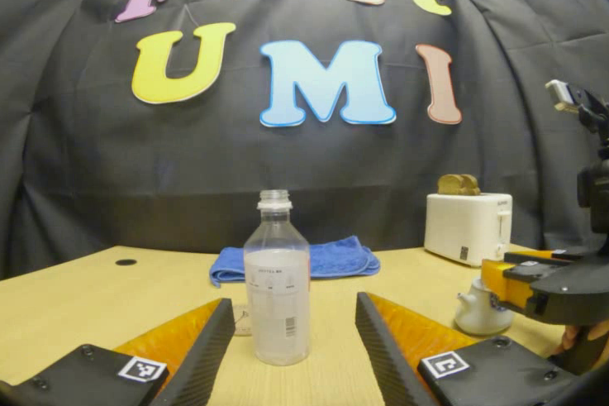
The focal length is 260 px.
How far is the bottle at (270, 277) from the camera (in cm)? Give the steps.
Actual size ≈ 5.8 cm
Edge pixels: (245, 277), (309, 277)
Size in the image = 309 - 245 = 64 px
Distance = focal length × actual size / size in the image = 260 × 5.8 / 64 = 23.6 cm
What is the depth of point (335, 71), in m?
0.684
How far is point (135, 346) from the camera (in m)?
0.078
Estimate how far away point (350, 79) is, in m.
0.684
